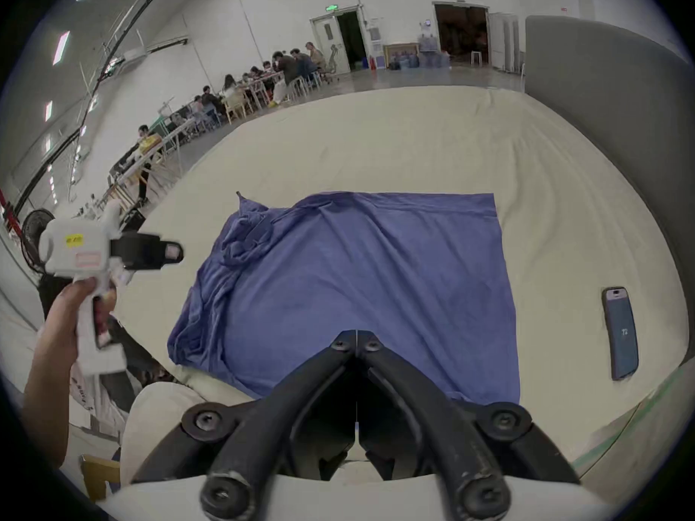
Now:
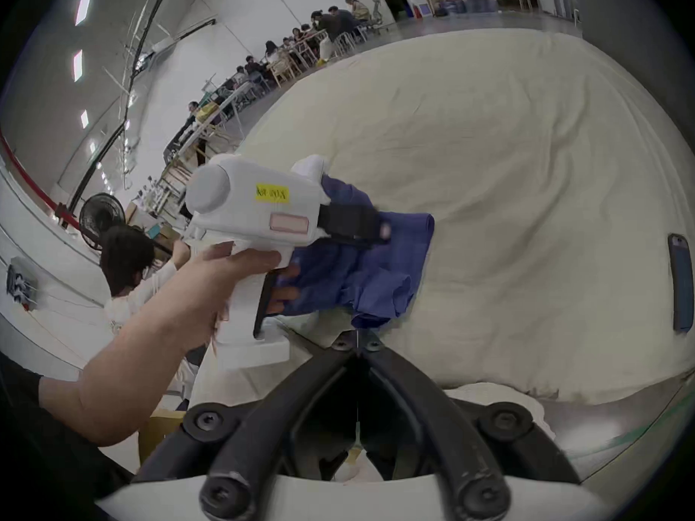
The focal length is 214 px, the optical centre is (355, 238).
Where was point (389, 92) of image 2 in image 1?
[316, 152]
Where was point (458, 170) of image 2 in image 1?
[366, 246]
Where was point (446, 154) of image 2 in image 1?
[356, 228]
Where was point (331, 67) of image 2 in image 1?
[275, 114]
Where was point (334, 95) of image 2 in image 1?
[268, 147]
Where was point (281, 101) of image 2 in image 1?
[222, 144]
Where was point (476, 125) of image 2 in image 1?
[392, 196]
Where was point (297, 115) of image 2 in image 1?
[230, 164]
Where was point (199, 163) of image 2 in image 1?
[140, 191]
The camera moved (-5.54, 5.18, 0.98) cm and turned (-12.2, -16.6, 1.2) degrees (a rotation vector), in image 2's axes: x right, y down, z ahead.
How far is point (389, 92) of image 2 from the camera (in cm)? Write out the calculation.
Match in image 1: (316, 152)
Lens distortion: too large to triangulate
Estimated depth ≈ 55.4 cm
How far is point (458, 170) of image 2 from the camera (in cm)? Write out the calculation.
Match in image 1: (366, 246)
Lens distortion: too large to triangulate
Estimated depth ≈ 32.1 cm
